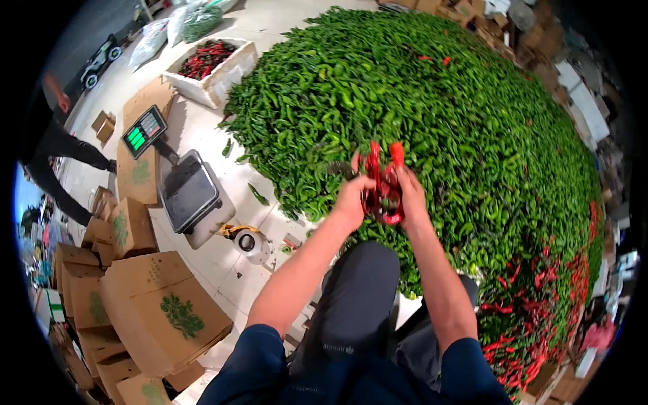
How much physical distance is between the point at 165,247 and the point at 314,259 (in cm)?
92.5

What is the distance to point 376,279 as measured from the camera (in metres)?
0.373

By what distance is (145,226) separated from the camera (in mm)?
761

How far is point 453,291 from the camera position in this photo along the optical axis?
1.035 feet

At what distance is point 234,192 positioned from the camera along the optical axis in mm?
879

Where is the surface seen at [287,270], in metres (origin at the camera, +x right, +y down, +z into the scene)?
(-0.075, 0.115, 0.345)

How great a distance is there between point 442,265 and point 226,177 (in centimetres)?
93.4

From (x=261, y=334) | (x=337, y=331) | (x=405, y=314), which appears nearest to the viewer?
(x=261, y=334)

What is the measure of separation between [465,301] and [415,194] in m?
0.242

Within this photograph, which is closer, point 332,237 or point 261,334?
point 261,334

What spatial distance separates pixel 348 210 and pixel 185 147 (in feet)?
3.446

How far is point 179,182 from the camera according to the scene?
0.788 meters

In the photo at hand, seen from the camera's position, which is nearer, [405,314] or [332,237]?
[332,237]

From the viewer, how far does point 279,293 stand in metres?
0.320

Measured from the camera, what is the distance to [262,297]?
0.317 metres

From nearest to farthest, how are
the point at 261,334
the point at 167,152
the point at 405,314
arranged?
the point at 261,334 → the point at 405,314 → the point at 167,152

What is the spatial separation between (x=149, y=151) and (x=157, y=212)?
13.49 inches

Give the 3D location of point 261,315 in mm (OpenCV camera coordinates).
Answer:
(-114, 186, 297)

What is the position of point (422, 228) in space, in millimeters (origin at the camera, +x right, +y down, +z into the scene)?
(184, 47, 385)

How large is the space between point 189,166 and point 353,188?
0.829 metres

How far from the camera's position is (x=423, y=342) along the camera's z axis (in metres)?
0.430

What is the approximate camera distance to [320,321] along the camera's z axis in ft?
1.267
